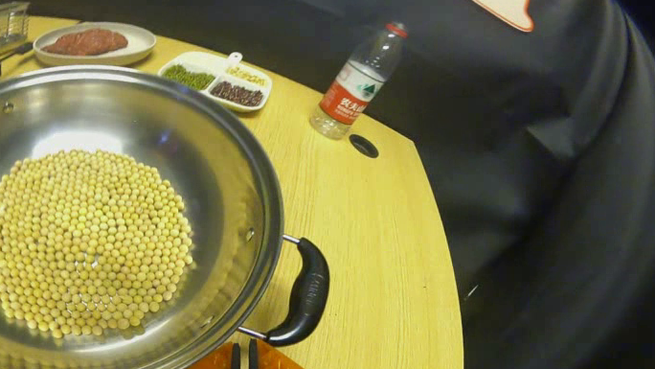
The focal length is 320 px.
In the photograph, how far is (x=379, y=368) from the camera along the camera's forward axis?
215mm

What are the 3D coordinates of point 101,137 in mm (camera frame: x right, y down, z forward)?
(-178, -50, 198)

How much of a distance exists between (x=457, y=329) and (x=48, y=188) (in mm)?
426

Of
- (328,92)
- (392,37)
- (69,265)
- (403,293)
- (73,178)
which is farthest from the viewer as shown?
(328,92)

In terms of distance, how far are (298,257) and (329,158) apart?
0.647 feet

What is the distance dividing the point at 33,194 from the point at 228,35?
501mm

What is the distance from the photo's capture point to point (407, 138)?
0.642m

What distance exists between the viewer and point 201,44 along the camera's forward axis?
52.3 cm

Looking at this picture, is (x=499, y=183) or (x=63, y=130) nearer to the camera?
(x=63, y=130)

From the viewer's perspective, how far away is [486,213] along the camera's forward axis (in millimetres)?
691

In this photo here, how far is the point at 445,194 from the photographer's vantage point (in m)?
0.692

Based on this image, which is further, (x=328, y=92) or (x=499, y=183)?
(x=499, y=183)

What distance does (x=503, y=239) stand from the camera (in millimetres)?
707

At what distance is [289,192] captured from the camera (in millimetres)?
323

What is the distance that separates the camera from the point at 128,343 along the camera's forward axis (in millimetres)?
117

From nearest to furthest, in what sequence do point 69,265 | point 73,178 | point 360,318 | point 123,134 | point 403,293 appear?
1. point 69,265
2. point 73,178
3. point 123,134
4. point 360,318
5. point 403,293

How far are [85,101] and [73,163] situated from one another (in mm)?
62

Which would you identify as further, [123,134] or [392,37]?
[392,37]

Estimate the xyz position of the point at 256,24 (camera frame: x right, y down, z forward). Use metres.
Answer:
(-0.108, -0.346, 0.501)

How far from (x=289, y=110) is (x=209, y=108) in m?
0.264

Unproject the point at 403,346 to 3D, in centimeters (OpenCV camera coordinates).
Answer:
(8.1, 16.3, 24.5)

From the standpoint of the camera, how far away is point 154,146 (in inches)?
8.43

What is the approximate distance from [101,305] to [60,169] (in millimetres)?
127
